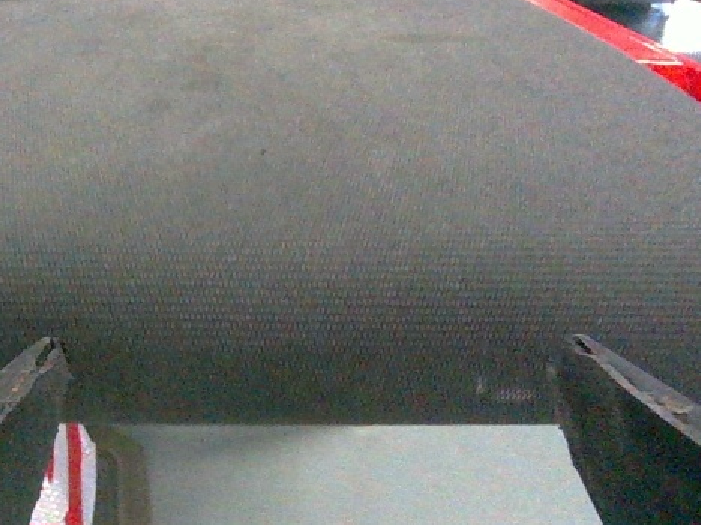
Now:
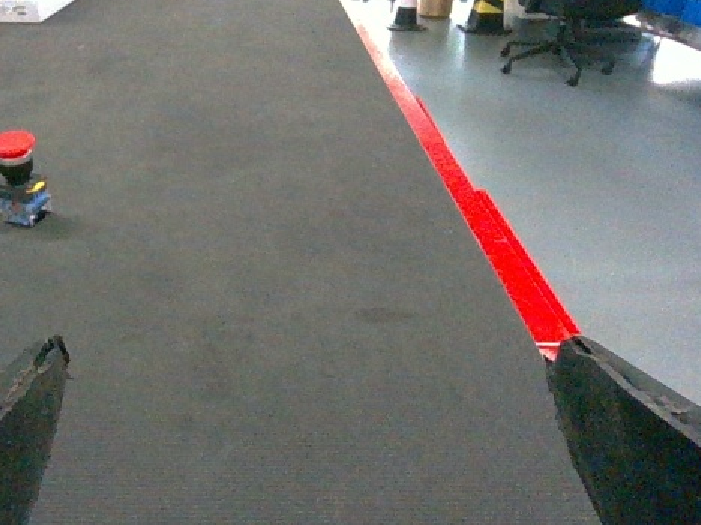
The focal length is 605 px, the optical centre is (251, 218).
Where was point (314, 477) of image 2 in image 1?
[343, 139]
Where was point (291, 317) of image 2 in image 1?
[304, 42]
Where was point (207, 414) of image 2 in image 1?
[190, 96]
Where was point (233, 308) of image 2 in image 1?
[228, 36]
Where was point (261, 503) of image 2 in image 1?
[267, 158]
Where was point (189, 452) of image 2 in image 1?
[163, 121]
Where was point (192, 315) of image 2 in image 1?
[175, 39]
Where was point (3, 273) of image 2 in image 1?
out of view
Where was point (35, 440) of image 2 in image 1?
on the gripper
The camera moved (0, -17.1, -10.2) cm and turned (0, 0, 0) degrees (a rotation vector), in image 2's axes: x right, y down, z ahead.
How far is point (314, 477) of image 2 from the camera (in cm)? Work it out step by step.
Match in image 1: (343, 139)
Lens distortion: small
With the camera's turn undone = (343, 139) rotated by (0, 0, 0) degrees = (343, 139)
Disparity in y = 139 − 477 = -338 px
Pixels from centre = 139 − 218 = -79 px
Depth = (focal length × move down − pixels from centre × move ahead) / disparity = (605 × (-17.1) − (-79) × (-10.2)) / (-338) = (-10345.5 − 805.8) / (-338) = -11151.3 / (-338) = 33.0 cm
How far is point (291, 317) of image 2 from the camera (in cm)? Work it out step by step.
Match in image 1: (304, 42)
Lens distortion: small
With the camera's turn undone = (304, 42) rotated by (0, 0, 0) degrees = (304, 42)
Disparity in y = 42 − 317 = -275 px
Pixels from centre = 42 − 218 = -176 px
Depth = (focal length × move down − pixels from centre × move ahead) / disparity = (605 × (-17.1) − (-176) × (-10.2)) / (-275) = (-10345.5 − 1795.2) / (-275) = -12140.7 / (-275) = 44.1 cm
